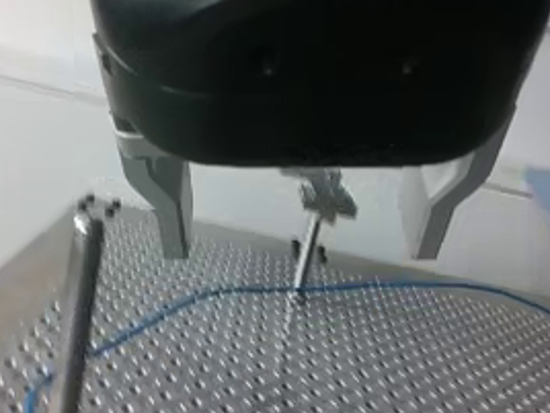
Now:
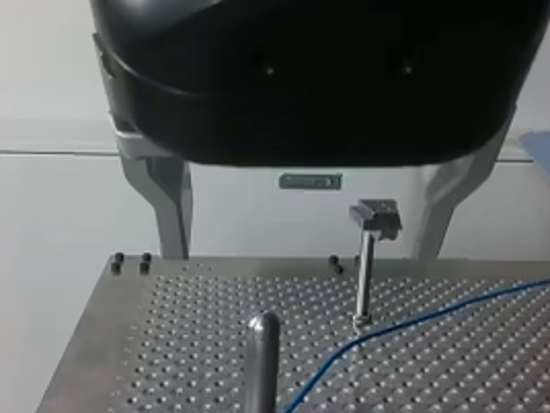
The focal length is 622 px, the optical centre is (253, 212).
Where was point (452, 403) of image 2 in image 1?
[348, 387]
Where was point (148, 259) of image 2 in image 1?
[117, 207]
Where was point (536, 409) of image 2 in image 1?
[427, 410]
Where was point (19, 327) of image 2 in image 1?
[6, 258]
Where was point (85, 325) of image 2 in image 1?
[31, 250]
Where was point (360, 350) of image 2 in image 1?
[282, 325]
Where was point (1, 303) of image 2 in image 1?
out of view
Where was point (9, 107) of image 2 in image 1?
[33, 45]
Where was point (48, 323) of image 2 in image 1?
hidden
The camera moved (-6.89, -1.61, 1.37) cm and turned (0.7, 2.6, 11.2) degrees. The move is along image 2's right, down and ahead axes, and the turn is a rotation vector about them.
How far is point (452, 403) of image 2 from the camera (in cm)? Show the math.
Same point in image 1: (348, 387)
Lens distortion: small
With the camera's turn undone = (348, 387) rotated by (-0.7, -2.6, -11.2) degrees = (352, 375)
Shift in x = 352 - 452 = -100 px
Pixels from centre = 352 - 253 = 99 px
Depth = (focal length × move right - pixels from centre × move ahead) / shift = (622 × (-6.89) - 99 × 1.37) / (-100) = (-4285.58 - 135.63) / (-100) = -4421.21 / (-100) = 44.2 cm
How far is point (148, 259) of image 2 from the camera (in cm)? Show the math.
Same point in image 1: (117, 207)
Lens distortion: small
With the camera's turn undone = (117, 207) rotated by (-0.7, -2.6, -11.2) degrees = (90, 244)
Shift in x = 90 - 148 = -58 px
Pixels from centre = 90 - 253 = -163 px
Depth = (focal length × move right - pixels from centre × move ahead) / shift = (622 × (-6.89) - (-163) × 1.37) / (-58) = (-4285.58 - (-223.31)) / (-58) = -4062.27 / (-58) = 70.0 cm
